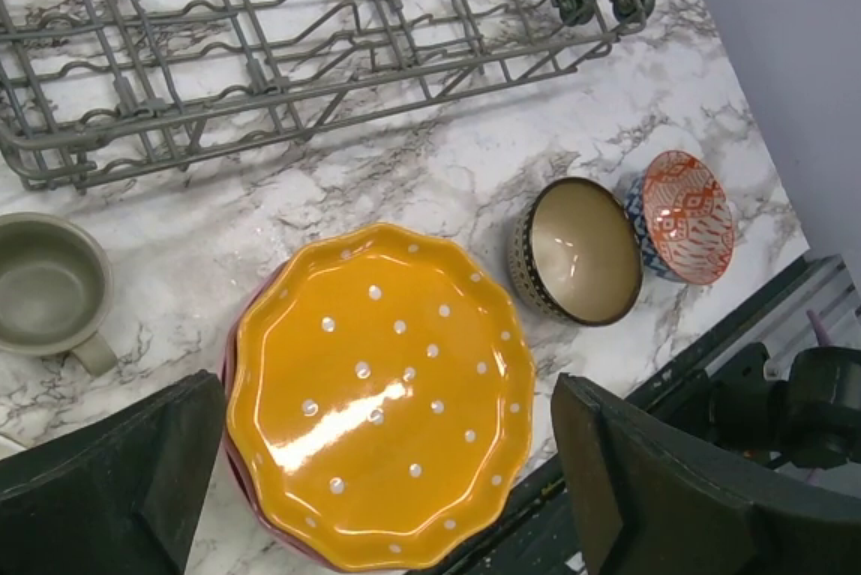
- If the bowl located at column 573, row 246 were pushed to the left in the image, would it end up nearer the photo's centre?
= yes
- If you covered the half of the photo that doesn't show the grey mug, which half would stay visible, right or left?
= left
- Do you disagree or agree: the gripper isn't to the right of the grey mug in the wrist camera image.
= disagree
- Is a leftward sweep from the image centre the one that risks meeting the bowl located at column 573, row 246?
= no
